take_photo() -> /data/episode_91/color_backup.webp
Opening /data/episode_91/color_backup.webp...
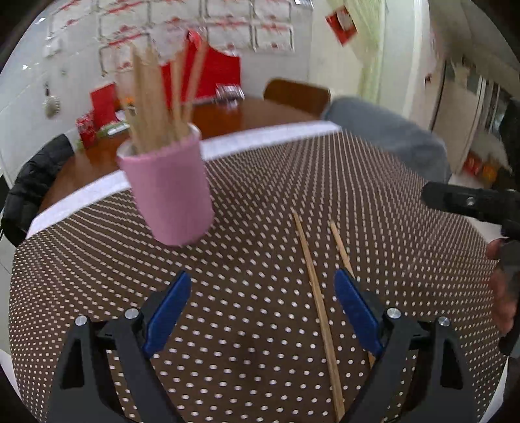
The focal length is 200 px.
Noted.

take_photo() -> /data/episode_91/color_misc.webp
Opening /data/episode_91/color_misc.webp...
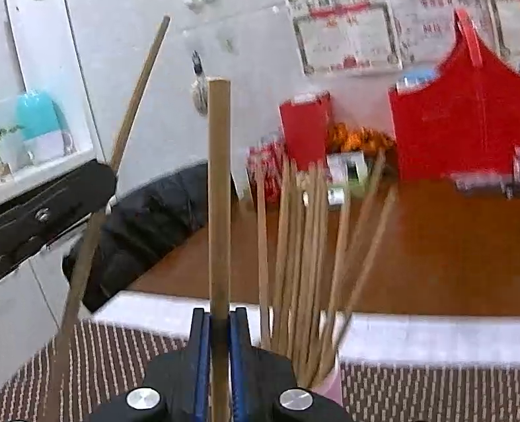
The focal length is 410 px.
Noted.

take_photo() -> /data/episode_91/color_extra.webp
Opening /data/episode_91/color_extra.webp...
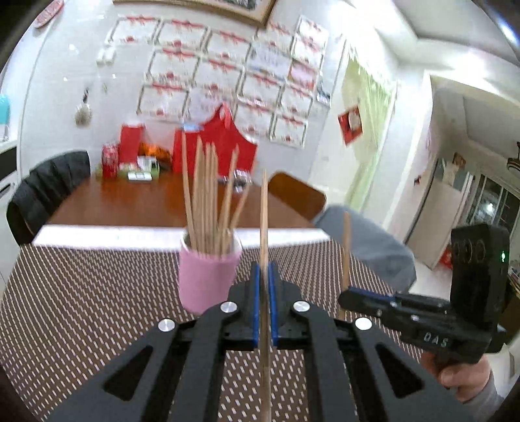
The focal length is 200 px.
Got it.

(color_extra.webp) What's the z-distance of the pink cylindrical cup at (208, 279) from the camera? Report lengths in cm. approximately 23.2 centimeters
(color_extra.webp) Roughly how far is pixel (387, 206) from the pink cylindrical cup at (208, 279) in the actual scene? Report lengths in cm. approximately 219.4 centimeters
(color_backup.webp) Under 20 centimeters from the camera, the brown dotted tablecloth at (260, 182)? no
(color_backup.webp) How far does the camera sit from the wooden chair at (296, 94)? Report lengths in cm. approximately 77.8 centimeters
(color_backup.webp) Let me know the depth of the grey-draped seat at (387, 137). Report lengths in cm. approximately 45.0 centimeters
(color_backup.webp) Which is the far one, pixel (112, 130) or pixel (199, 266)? pixel (112, 130)
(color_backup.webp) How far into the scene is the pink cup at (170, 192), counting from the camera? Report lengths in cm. approximately 16.8 centimeters
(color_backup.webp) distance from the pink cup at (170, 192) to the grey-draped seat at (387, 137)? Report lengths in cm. approximately 55.8 centimeters
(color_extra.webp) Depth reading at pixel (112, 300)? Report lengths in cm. approximately 21.2 centimeters
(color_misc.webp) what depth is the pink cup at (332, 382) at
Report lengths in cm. approximately 24.1 centimeters
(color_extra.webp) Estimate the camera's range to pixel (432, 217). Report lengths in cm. approximately 256.2 centimeters
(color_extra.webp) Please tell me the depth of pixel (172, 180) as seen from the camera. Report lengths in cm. approximately 74.2 centimeters
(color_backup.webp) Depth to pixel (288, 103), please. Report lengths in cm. approximately 83.0 centimeters
